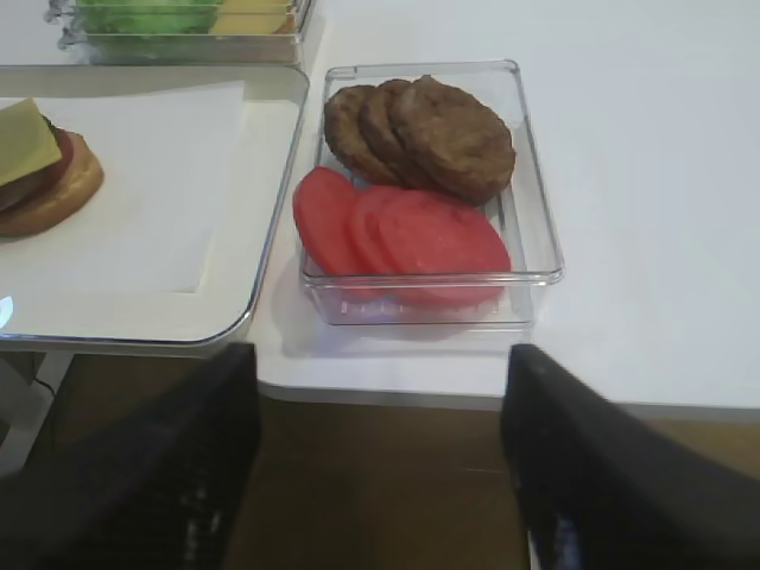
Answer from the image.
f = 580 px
| L/R offset to the cheese slice at [23, 141] | 231 millimetres left |
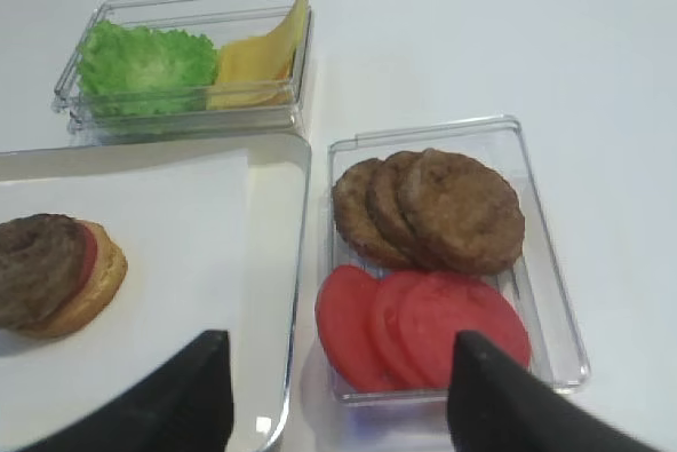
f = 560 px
| L/R offset to the tray at [272, 287] | 47 millimetres left |
